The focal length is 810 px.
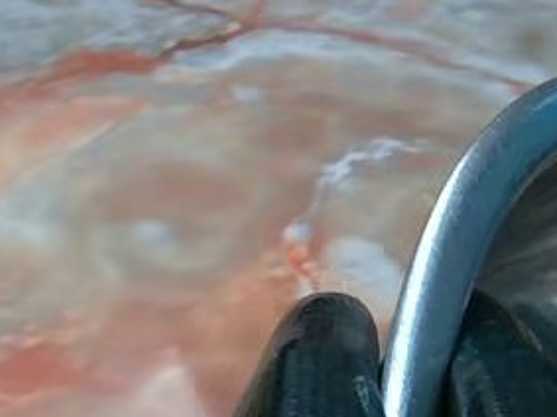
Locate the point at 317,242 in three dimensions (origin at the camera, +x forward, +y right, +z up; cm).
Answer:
(34.3, 1.7, -1.5)

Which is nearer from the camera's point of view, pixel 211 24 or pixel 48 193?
pixel 48 193

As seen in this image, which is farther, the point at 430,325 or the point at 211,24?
the point at 211,24

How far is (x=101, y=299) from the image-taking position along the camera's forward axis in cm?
30.8

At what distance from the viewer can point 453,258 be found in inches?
3.31

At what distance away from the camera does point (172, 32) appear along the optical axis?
0.550 meters

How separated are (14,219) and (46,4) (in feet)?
0.924

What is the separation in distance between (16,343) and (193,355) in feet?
0.208

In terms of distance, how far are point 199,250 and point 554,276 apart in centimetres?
21.1

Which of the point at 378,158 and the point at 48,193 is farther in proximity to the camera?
the point at 378,158

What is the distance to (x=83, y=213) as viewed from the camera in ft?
1.175

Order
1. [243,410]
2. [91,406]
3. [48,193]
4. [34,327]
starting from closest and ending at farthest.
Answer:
1. [243,410]
2. [91,406]
3. [34,327]
4. [48,193]

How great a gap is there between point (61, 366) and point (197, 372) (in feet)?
0.153

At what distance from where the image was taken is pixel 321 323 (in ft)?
0.263

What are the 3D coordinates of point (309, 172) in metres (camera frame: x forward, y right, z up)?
(0.396, 0.016, 0.018)

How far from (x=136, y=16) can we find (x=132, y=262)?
0.292 metres

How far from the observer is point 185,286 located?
12.45 inches

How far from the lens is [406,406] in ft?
0.245

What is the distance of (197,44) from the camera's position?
0.531 metres

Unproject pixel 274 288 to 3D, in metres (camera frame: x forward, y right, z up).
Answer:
(0.316, -0.001, -0.032)

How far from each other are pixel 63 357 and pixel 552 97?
21.9 cm

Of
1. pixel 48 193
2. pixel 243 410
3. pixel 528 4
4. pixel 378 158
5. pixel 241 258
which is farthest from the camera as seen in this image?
pixel 528 4

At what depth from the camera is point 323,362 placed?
0.072 meters
